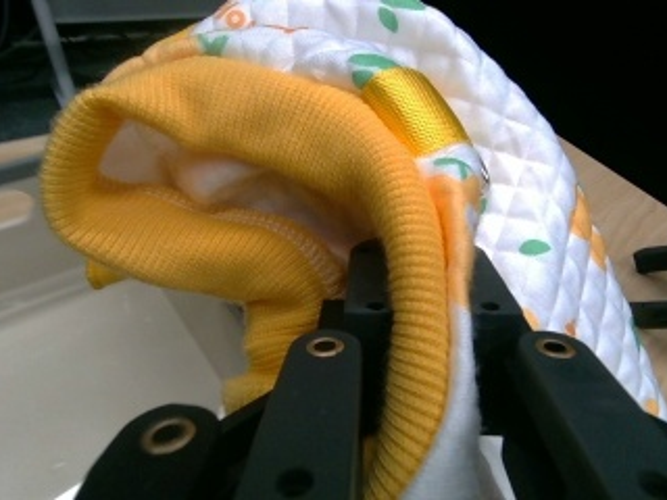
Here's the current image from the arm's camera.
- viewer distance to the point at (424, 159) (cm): 9.4
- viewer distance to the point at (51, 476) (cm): 22.6
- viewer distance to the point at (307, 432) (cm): 5.5
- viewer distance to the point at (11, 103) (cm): 138.4
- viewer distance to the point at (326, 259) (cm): 11.2
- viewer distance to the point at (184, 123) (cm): 9.4
